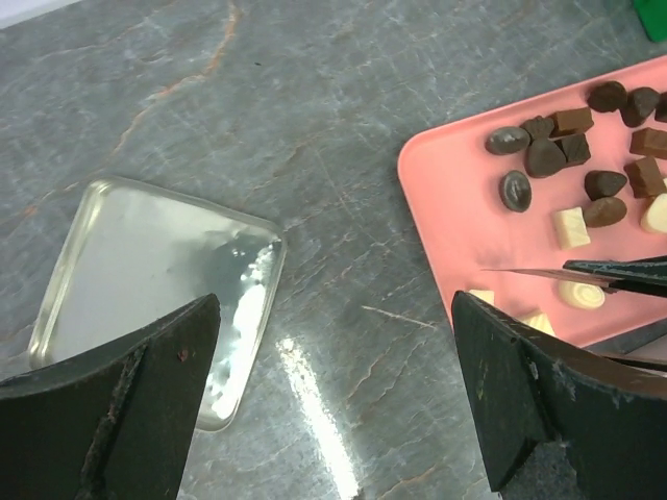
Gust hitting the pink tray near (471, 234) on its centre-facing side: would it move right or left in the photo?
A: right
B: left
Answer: A
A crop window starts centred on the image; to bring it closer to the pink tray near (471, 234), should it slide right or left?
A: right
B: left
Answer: A
